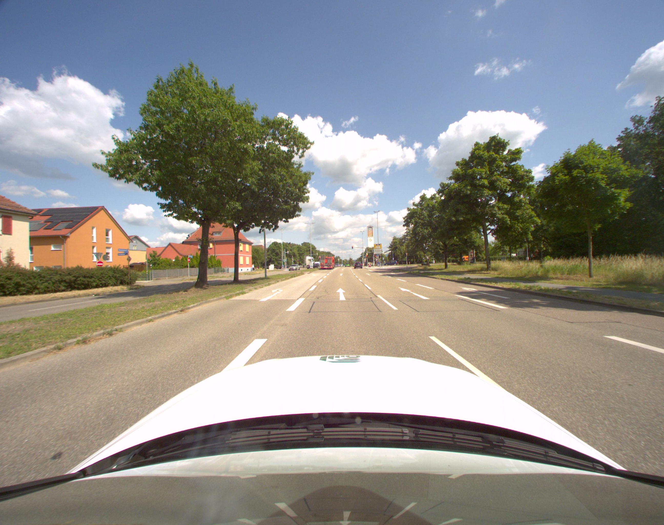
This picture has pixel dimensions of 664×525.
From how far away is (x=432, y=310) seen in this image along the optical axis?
313 inches

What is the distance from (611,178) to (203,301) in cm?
2101

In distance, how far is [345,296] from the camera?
37.1 feet

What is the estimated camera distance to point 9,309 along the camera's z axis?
11.5 metres

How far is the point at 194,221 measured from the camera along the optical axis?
45.5 feet

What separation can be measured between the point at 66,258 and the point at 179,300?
38376 millimetres

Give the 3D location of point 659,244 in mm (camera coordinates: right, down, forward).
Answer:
(31067, -1594, 23905)

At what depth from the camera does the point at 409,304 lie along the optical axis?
29.4 feet

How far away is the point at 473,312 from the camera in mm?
7461

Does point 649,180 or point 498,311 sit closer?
point 498,311

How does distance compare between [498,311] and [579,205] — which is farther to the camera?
[579,205]

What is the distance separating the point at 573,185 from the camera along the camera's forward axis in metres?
14.0

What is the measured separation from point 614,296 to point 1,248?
37760mm

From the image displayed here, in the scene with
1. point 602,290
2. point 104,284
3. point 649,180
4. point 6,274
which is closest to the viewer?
point 602,290

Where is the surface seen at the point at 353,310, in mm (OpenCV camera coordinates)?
(536, 1567, 7978)

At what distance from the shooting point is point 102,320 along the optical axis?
257 inches

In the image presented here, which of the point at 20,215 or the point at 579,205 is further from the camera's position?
the point at 20,215

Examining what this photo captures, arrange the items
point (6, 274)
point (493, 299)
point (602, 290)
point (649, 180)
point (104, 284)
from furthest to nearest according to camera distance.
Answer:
point (649, 180), point (104, 284), point (6, 274), point (602, 290), point (493, 299)

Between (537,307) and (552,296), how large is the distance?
3006 mm

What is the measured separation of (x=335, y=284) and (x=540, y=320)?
1263 cm

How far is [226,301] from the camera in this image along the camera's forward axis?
10404 mm

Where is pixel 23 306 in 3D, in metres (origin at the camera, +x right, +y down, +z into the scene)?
(-15.26, 2.19, 12.11)

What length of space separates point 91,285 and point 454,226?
31.0 m
